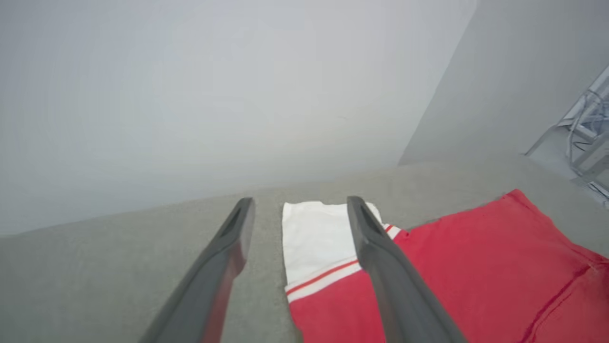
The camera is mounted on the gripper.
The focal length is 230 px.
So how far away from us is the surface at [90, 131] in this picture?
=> roughly 370 mm
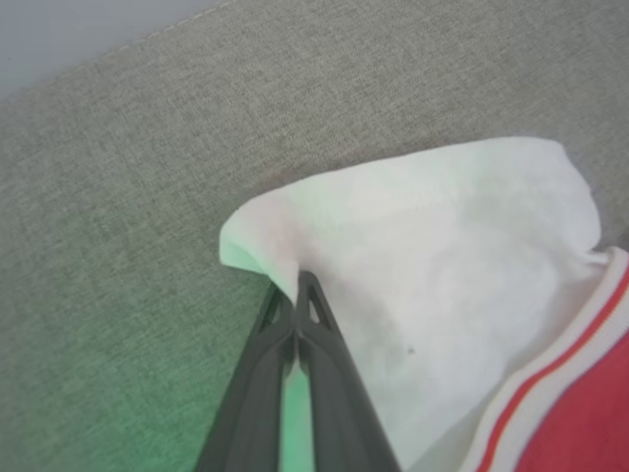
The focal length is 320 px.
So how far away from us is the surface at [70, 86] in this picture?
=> roughly 108 mm
